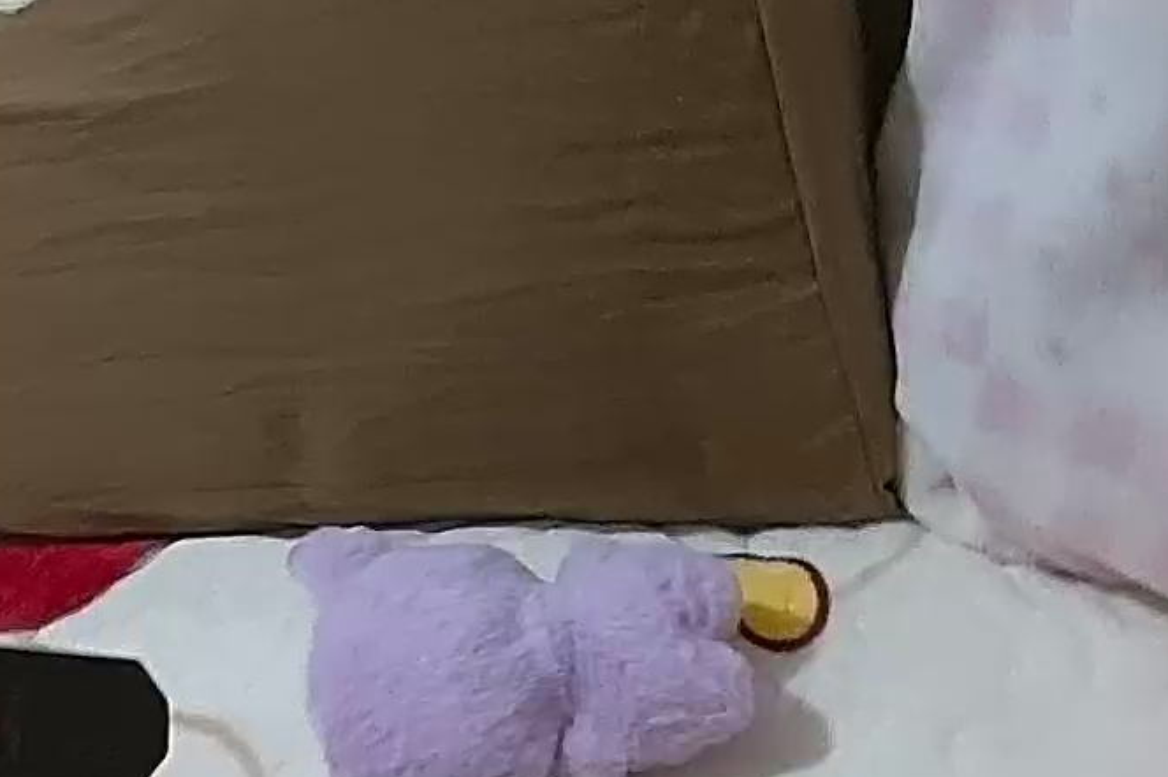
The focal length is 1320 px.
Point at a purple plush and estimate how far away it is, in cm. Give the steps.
Pixel: (472, 682)
Edges: (316, 732), (753, 701)
Apparent size = √((753 - 316)² + (732 - 701)²) = 438 px
Physical size ≈ 9.5 cm
Distance = focal length × physical size / apparent size = 1320 × 9.5 / 438 = 28.6 cm
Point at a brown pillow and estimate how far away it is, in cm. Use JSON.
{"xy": [384, 134], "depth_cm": 30.5}
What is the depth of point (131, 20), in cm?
31.9
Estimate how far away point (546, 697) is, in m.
0.279
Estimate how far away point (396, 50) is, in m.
0.297
